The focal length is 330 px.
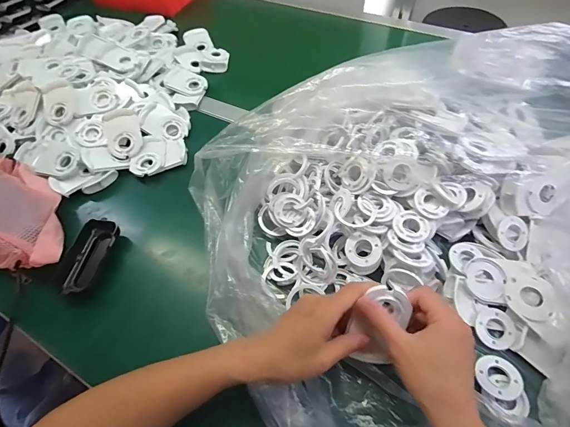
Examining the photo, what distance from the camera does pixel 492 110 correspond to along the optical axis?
503 mm

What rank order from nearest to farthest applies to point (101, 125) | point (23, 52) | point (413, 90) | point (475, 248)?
1. point (475, 248)
2. point (413, 90)
3. point (101, 125)
4. point (23, 52)

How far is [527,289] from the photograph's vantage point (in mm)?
391

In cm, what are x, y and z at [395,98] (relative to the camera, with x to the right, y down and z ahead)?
(15.6, -16.2, 46.2)

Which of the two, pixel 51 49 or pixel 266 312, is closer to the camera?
pixel 266 312

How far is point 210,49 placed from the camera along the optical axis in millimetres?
753

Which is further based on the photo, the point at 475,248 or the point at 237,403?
the point at 475,248

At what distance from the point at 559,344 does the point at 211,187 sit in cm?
45.8

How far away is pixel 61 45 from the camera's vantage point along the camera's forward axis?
2.268ft

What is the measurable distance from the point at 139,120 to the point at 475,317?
0.58m

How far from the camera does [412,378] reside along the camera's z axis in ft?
0.92

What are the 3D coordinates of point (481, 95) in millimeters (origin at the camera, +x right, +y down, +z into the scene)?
(304, -182, 506)

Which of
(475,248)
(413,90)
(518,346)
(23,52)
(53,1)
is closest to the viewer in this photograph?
(518,346)

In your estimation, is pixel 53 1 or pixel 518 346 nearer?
pixel 518 346

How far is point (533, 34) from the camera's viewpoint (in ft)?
1.33

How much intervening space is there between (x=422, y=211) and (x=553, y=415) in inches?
9.19

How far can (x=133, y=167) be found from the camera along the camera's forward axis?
21.22 inches

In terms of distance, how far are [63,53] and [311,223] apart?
2.196 ft

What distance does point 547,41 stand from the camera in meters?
0.39

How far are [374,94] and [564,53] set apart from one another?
0.22m

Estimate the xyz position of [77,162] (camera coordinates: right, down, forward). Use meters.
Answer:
(-0.335, -0.083, 0.527)

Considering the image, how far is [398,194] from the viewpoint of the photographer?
0.42 metres

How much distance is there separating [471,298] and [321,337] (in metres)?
0.21
